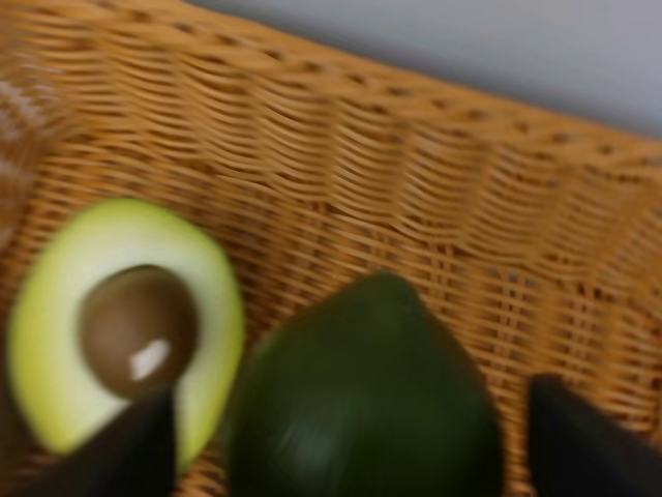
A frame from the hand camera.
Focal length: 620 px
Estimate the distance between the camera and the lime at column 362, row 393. roughly 9.8 cm
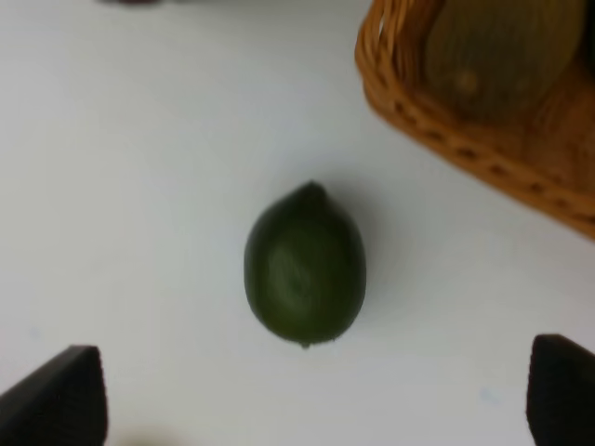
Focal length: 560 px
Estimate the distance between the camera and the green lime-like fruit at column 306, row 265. roughly 22.3 cm
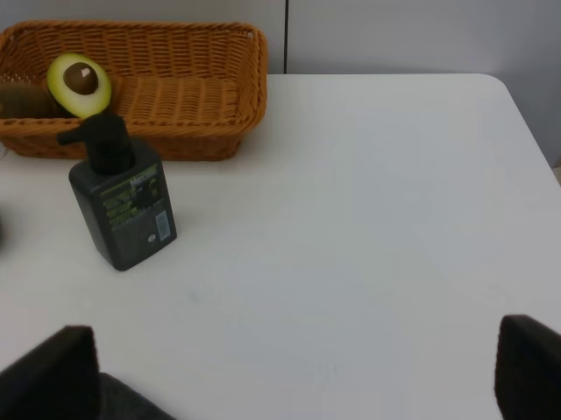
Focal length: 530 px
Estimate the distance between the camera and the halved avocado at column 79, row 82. roughly 55.7 cm
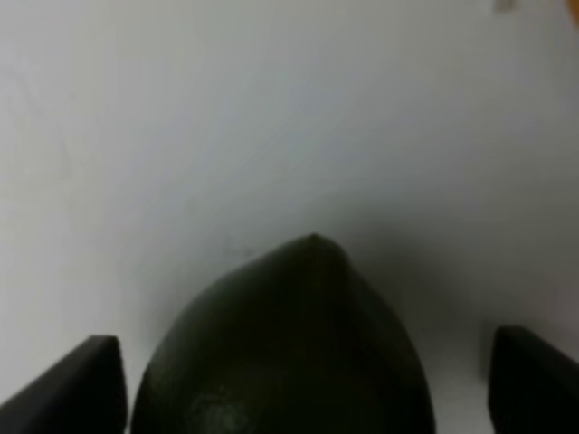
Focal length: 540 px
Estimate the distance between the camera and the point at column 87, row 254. roughly 13.8 cm
